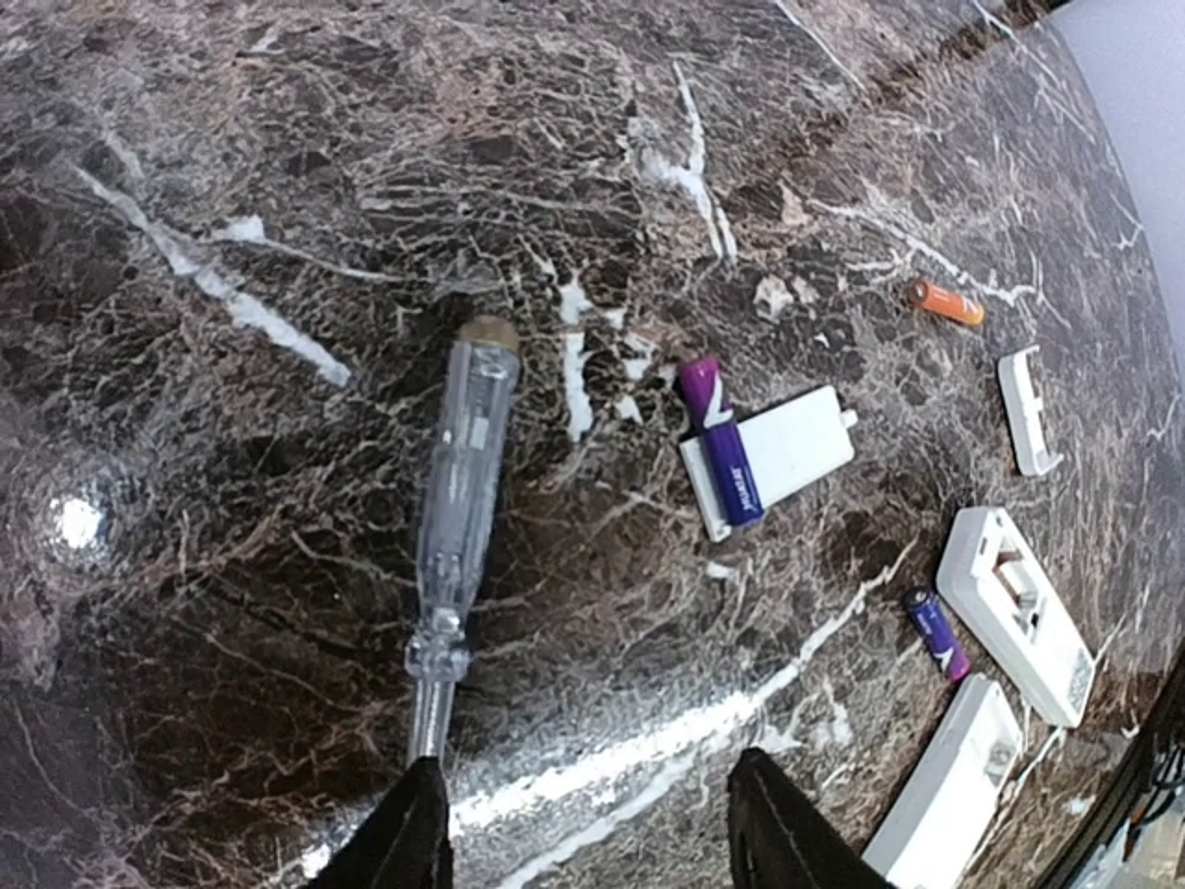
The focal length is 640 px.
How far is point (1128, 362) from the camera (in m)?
0.34
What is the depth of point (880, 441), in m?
0.19
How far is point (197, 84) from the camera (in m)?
0.12
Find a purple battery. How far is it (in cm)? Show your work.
Pixel: (700, 380)
Edge pixels: (695, 361), (745, 523)
Apparent span = sqrt((745 - 695)^2 + (523 - 361)^2) = 170 px
Physical span ≈ 4.2 cm
Depth = focal length * physical span / apparent span = 640 * 4.2 / 170 = 15.8 cm
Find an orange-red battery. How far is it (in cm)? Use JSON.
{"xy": [928, 297], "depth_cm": 20.4}
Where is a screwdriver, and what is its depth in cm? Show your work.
Pixel: (484, 362)
Edge pixels: (420, 535), (486, 546)
Apparent span = sqrt((486 - 420)^2 + (546 - 535)^2) = 67 px
Physical span ≈ 1.4 cm
Depth = focal length * physical span / apparent span = 640 * 1.4 / 67 = 13.4 cm
